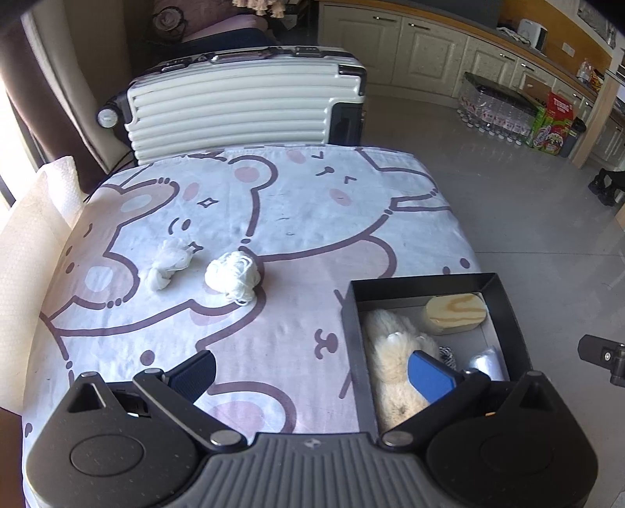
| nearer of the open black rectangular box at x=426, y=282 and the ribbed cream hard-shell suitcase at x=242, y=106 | the open black rectangular box |
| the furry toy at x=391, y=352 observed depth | 252 mm |
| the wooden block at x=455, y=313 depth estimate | 332 mm |
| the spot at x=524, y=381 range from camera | 74 mm |
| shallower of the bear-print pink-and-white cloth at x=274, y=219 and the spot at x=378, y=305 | the spot at x=378, y=305 |
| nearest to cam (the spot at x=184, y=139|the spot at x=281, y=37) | the spot at x=184, y=139 |
